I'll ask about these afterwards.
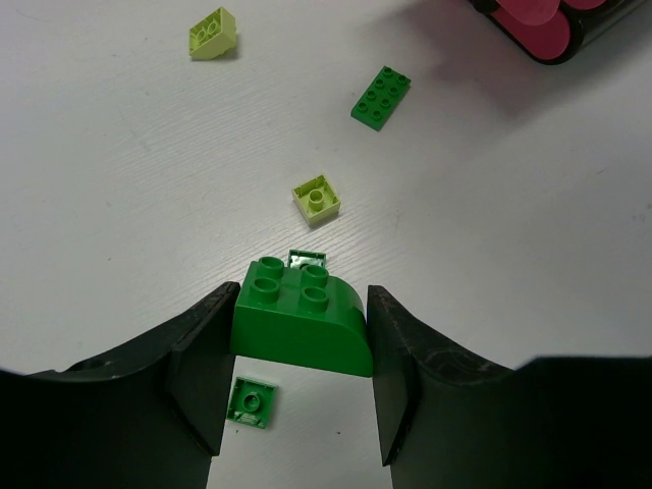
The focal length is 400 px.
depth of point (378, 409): 12 cm
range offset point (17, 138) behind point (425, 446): 31 cm
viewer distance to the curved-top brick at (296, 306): 13 cm
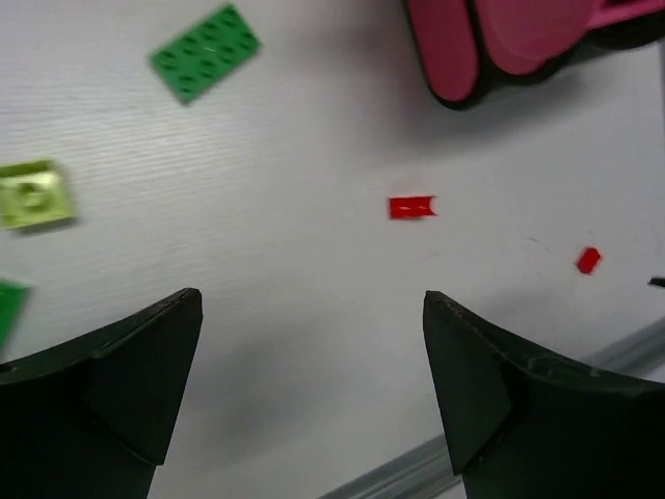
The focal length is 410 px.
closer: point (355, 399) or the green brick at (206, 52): the green brick at (206, 52)
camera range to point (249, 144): 27 cm
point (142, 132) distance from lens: 25 cm
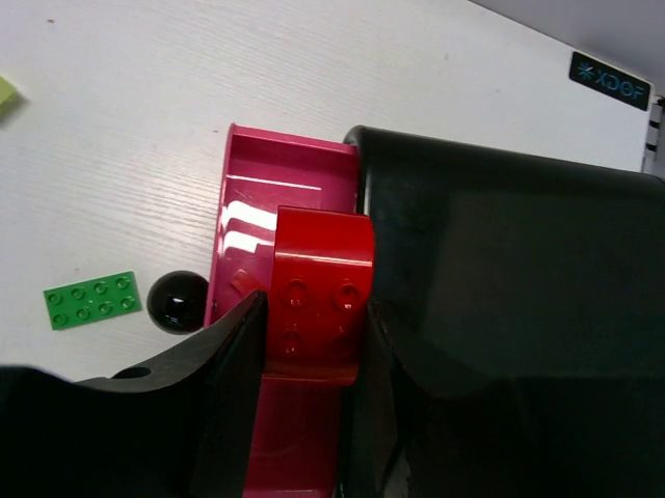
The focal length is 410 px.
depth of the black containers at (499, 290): 19 cm
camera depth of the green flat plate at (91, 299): 31 cm
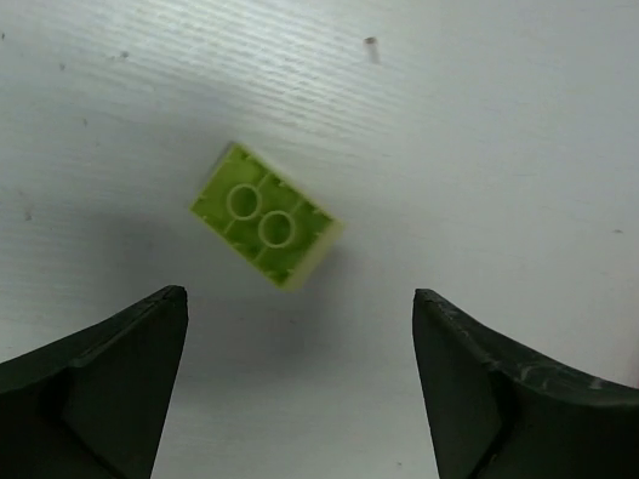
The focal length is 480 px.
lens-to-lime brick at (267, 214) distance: 17 cm
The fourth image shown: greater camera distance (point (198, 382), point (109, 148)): point (198, 382)
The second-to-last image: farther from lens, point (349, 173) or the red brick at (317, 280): point (349, 173)
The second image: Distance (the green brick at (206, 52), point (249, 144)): 6 cm
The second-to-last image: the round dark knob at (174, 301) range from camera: 18 cm
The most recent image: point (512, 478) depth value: 7 cm
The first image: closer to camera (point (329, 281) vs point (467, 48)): point (329, 281)
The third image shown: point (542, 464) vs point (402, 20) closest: point (542, 464)
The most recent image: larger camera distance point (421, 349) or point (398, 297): point (398, 297)
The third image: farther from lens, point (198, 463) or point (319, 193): point (319, 193)
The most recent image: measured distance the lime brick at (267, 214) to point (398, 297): 8 cm
